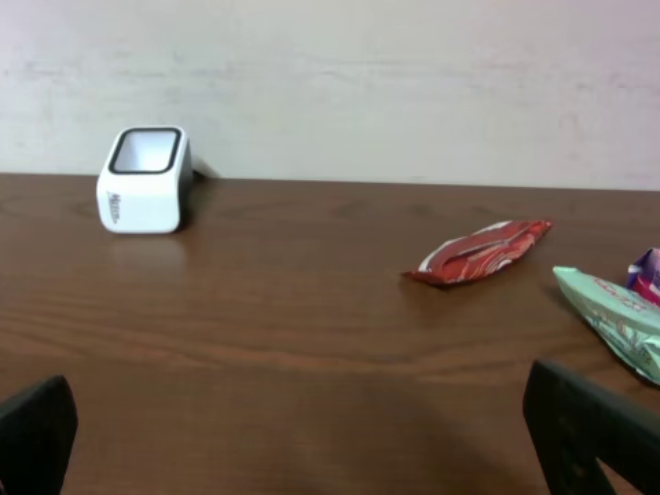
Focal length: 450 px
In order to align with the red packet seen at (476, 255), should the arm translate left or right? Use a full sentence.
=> The lateral correction needed for the red packet seen at (476, 255) is to the right.
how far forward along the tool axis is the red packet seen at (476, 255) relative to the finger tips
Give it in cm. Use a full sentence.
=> Measured along the approach axis, the fingertips are short of the red packet seen at (476, 255) by 29 cm.
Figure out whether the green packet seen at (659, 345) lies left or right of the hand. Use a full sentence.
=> The lateral correction needed for the green packet seen at (659, 345) is to the right.
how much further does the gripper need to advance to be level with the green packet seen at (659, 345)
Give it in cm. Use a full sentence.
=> Looking down the gripper's axis, the fingertips are behind the green packet seen at (659, 345) by 15 cm.
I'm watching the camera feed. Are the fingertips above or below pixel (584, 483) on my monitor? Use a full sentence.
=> In the photo, the fingertips are above pixel (584, 483).
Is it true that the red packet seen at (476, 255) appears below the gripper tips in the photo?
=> No.
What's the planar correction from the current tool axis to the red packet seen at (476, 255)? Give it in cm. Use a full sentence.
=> To line the gripper up with the red packet seen at (476, 255) in its own frame, it should move 17 cm right and 10 cm down.
